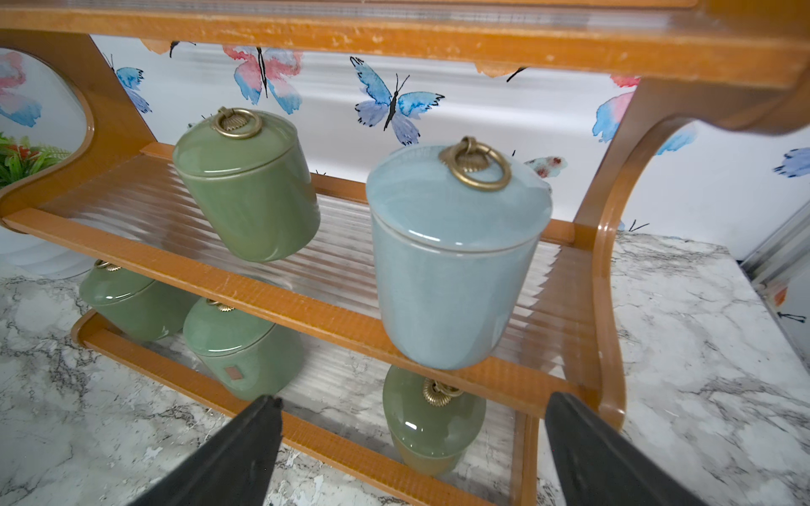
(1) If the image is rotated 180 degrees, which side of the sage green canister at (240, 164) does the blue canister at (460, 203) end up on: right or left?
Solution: left
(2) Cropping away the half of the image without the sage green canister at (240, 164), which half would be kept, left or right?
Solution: left
